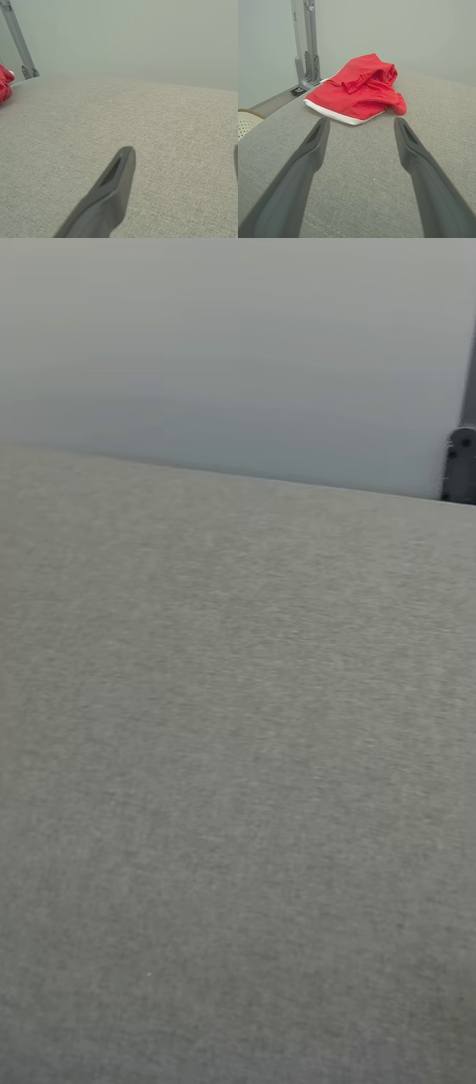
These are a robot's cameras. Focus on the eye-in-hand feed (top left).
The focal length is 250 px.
Which one is more in the foreground, the surface at 181,155 or the surface at 35,161?
The surface at 181,155.
farther from camera: the surface at 36,163 than the surface at 223,237? Yes or no?
Yes.
How much is the distance from the surface at 36,163 to the surface at 16,43?
Roughly 0.994 meters.
Distance from camera to the surface at 16,43: does it exceed 0.7 meters? Yes or no?
Yes.
Range to the surface at 53,81?
Roughly 0.614 meters.
Camera-to-surface at 150,186 range?
Roughly 0.244 meters.
